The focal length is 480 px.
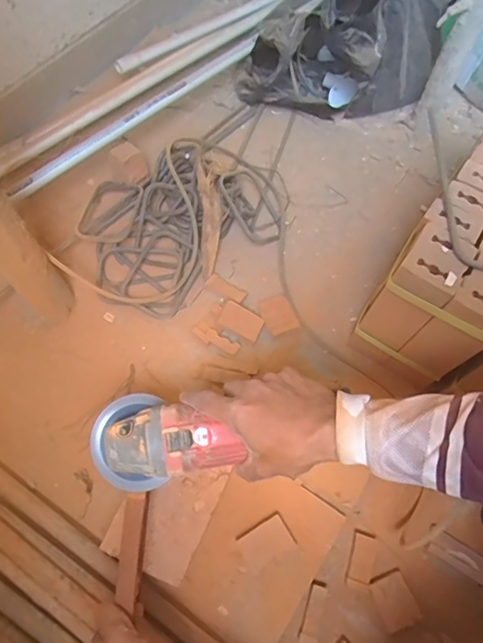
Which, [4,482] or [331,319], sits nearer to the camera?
[4,482]

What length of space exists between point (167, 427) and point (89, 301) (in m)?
0.356

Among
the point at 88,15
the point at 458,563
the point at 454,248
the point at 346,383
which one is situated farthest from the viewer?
the point at 88,15

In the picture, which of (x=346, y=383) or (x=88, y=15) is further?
(x=88, y=15)

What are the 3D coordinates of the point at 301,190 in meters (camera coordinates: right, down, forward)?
(0.104, -0.226, 0.821)

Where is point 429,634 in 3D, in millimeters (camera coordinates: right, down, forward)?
(218, 363, 551)

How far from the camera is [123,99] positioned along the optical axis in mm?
855

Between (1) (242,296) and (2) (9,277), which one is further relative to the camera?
(1) (242,296)

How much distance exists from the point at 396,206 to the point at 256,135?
284 millimetres

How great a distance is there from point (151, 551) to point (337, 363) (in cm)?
35.7

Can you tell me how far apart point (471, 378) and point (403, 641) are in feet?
1.046

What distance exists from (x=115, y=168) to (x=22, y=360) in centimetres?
33.8

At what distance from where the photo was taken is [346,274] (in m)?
0.772

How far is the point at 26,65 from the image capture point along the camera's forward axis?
0.784 metres

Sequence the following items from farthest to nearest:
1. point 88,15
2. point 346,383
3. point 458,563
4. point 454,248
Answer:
point 88,15, point 346,383, point 458,563, point 454,248

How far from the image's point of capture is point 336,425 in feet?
1.281

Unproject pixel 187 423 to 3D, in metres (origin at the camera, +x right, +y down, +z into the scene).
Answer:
(-0.050, 0.095, 0.443)

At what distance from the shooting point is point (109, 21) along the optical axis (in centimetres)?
87.7

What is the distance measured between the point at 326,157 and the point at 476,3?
0.305 m

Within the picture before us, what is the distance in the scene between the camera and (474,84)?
0.917 meters

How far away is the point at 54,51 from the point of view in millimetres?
817

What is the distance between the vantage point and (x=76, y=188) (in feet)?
2.668

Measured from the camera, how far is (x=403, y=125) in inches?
35.70
